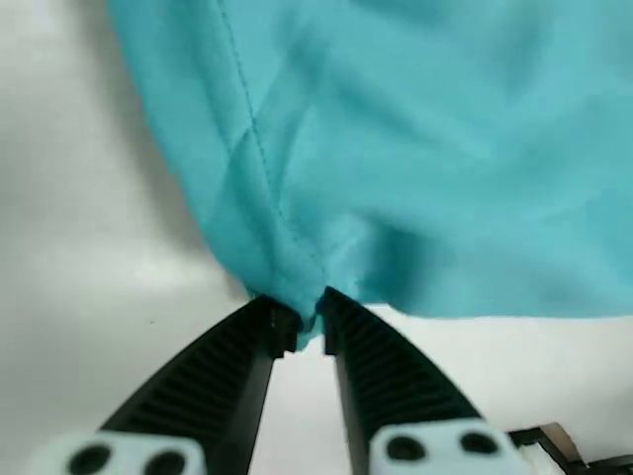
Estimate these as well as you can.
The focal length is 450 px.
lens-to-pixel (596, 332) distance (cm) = 18
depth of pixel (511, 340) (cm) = 18
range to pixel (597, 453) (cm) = 25
